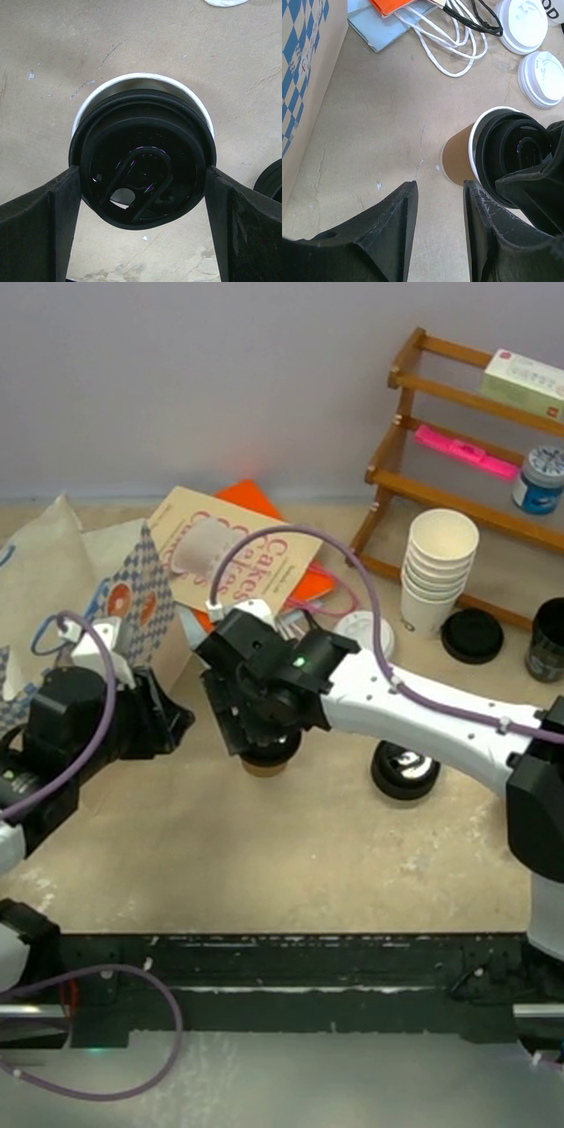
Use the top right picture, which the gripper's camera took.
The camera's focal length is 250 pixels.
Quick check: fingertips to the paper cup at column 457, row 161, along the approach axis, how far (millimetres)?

Around 77mm to go.

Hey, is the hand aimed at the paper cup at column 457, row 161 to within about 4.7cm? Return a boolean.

false

